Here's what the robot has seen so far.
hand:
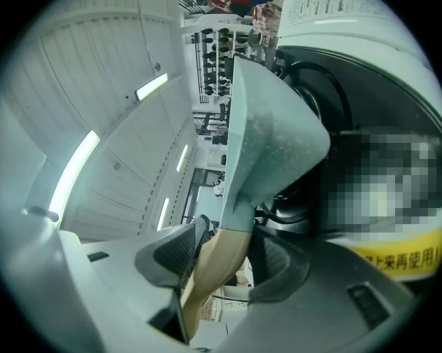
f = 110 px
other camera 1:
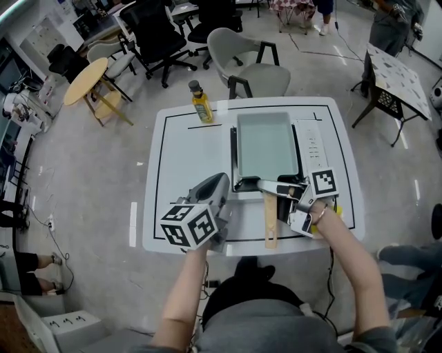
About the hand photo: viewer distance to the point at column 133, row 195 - 6.6 feet
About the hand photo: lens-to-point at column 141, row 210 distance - 7.5 feet
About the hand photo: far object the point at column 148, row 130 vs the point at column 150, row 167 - The point at column 150, row 167
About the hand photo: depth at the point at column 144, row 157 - 7.2 feet
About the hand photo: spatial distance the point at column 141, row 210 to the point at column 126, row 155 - 4.8 feet
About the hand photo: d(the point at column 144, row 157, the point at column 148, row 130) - 2.2 feet
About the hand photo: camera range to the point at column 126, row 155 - 5.4 feet
